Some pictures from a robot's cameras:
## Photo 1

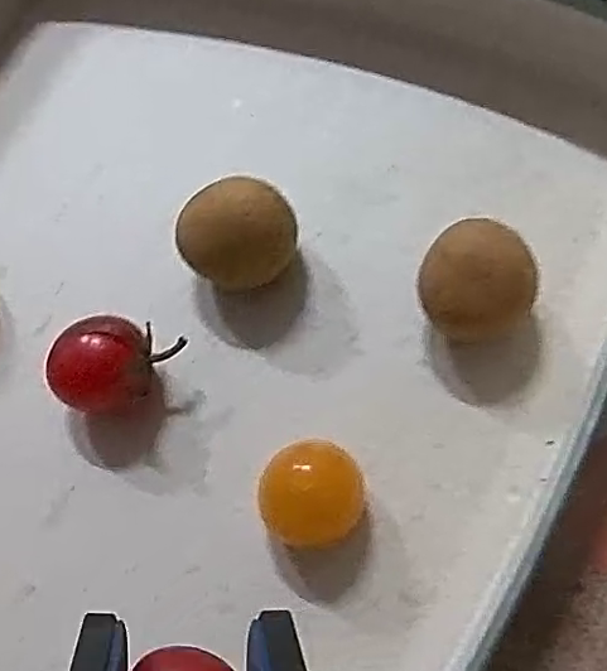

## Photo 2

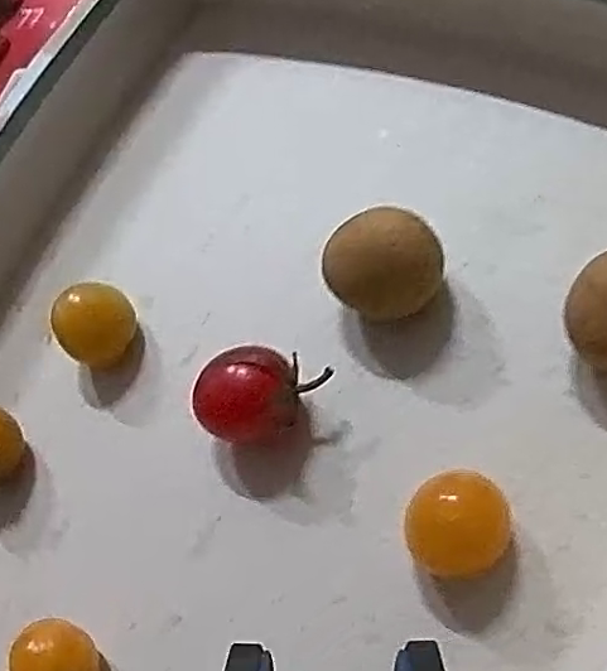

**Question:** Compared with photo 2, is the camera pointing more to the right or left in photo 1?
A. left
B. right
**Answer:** B. right

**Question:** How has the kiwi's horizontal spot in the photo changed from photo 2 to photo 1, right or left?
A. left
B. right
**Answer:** A. left

